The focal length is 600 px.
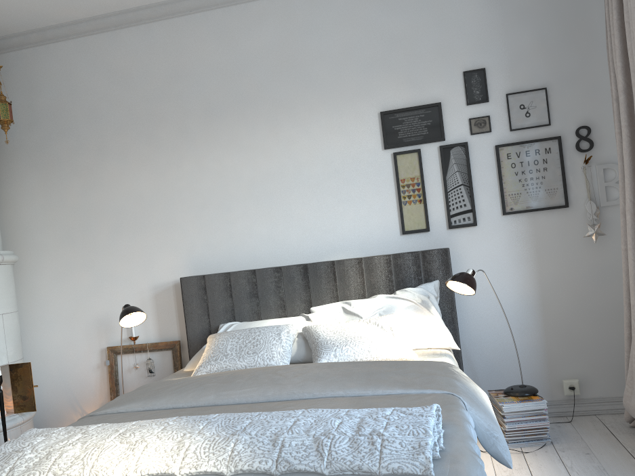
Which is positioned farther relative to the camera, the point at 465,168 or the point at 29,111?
the point at 29,111

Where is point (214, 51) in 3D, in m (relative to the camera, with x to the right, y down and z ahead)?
(-0.67, -1.21, 3.92)

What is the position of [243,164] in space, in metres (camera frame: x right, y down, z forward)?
(-0.48, -0.47, 3.89)

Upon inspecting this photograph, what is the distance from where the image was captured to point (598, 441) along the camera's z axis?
9.93 feet

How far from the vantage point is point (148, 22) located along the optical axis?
401 cm

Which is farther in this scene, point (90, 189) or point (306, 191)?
point (90, 189)

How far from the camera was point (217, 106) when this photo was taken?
3918mm

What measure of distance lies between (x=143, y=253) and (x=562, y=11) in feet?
9.78

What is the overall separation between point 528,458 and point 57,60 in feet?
12.6

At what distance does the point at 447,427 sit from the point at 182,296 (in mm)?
2342

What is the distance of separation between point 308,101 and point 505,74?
3.90 ft

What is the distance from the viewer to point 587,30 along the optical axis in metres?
3.50

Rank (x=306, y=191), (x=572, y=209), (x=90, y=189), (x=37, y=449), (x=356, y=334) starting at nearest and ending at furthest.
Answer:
(x=37, y=449) → (x=356, y=334) → (x=572, y=209) → (x=306, y=191) → (x=90, y=189)

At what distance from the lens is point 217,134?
3921mm

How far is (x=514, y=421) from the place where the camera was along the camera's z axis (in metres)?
3.08

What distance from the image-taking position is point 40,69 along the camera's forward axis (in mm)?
4169

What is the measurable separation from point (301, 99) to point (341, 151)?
0.42m

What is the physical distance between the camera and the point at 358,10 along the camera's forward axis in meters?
3.75

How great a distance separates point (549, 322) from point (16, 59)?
12.9 ft

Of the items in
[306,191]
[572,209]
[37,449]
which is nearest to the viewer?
[37,449]

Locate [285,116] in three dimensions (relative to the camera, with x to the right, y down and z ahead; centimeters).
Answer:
(-20, -77, 383)

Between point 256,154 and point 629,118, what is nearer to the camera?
point 629,118

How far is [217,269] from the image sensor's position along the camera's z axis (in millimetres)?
3920
